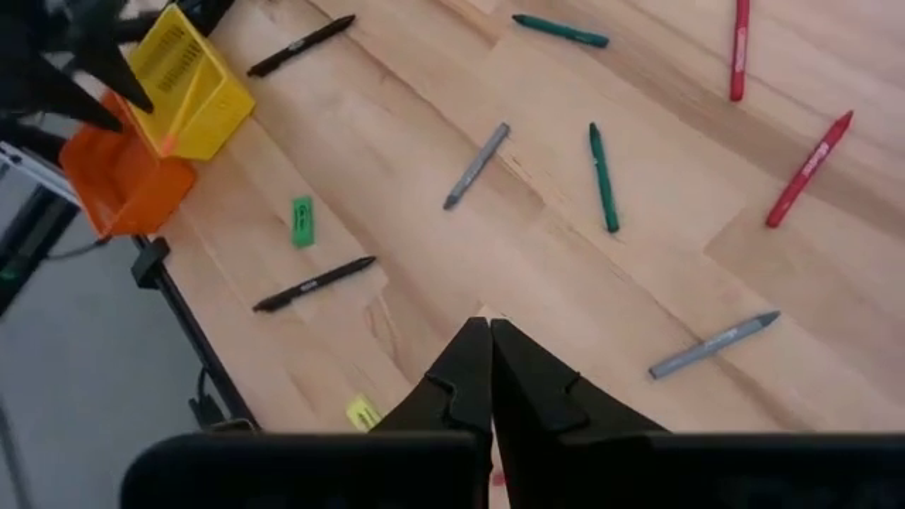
If this photo were printed on clear film and viewed from the front, would the red crayon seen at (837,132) be on the left or right of the green eraser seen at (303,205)?

right

Which wording, farther from or closer to, turns 'the green eraser is ___ the lens than the red crayon' into an incorrect statement?

closer to

Which edge of the image, right or left, should be trimmed inward to remove the green eraser while keeping the red crayon?

left

Which would a tape measure from the camera show a bigger reading for, the red crayon or the green eraser?

the green eraser

